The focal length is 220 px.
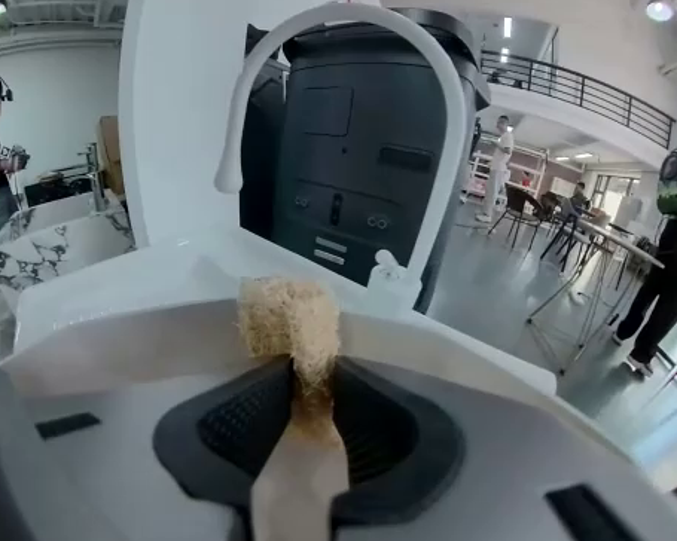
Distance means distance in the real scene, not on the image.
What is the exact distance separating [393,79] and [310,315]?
54.5 centimetres

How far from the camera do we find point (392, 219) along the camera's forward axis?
20.83 inches

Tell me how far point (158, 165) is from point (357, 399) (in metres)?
0.493

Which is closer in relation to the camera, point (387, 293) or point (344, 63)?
point (387, 293)

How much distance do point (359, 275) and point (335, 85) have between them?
50.9 cm

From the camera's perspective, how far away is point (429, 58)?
0.123 m

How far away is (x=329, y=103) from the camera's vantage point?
474mm

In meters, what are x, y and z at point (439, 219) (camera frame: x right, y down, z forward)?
(0.092, -0.045, 0.192)

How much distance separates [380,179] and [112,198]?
92.9 centimetres

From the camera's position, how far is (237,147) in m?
0.183

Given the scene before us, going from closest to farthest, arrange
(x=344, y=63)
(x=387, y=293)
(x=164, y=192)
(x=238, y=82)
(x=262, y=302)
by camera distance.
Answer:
(x=262, y=302) → (x=238, y=82) → (x=387, y=293) → (x=164, y=192) → (x=344, y=63)

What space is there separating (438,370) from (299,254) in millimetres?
533

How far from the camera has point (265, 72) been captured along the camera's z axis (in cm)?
63.0

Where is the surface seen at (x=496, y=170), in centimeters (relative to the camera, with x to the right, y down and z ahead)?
(231.9, -138.8, 272.2)

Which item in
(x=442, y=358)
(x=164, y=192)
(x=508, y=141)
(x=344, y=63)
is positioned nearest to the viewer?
(x=442, y=358)

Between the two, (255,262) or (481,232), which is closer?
(255,262)

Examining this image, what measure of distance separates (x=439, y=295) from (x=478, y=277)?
1.706 feet

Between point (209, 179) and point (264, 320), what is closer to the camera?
point (264, 320)

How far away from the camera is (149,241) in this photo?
14.57 inches

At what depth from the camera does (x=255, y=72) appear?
14.4 cm

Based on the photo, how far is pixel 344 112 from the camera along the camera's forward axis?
1.534 feet

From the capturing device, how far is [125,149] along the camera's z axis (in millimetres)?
314

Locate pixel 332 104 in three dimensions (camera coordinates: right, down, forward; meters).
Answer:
(-0.008, -0.413, 0.471)
